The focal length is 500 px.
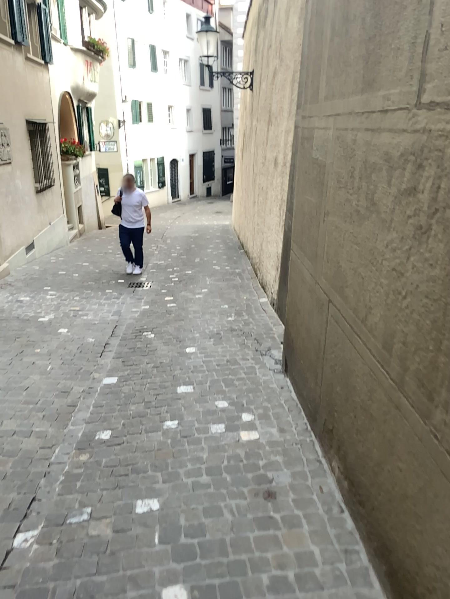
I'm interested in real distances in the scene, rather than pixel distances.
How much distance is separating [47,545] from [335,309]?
168 cm

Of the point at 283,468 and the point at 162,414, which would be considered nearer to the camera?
the point at 283,468

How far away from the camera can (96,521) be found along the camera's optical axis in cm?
220

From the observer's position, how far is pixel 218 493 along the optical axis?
7.75ft

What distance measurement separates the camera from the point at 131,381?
3701mm

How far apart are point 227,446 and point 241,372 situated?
1.07m

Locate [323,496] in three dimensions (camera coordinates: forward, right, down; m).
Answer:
(2.32, 0.46, 0.95)

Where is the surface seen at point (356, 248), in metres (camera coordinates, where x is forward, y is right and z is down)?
(2.15, 0.57, -0.19)

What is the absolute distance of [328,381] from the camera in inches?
104

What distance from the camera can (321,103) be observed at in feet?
9.19

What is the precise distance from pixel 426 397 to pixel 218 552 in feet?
3.55

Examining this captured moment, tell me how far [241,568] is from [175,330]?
122 inches

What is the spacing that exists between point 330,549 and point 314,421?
1.01 m

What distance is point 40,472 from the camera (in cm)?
257

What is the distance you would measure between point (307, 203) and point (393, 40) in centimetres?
144

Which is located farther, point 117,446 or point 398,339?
point 117,446

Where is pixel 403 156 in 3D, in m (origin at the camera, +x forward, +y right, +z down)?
(1.64, 0.59, -0.45)

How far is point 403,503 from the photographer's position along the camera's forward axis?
162 cm

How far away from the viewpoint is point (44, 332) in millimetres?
4859

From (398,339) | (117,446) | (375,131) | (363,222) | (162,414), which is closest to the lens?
(398,339)

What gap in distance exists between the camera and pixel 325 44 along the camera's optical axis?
8.95ft

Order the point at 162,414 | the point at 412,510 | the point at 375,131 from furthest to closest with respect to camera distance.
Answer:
the point at 162,414
the point at 375,131
the point at 412,510

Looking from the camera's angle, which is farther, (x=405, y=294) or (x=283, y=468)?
(x=283, y=468)
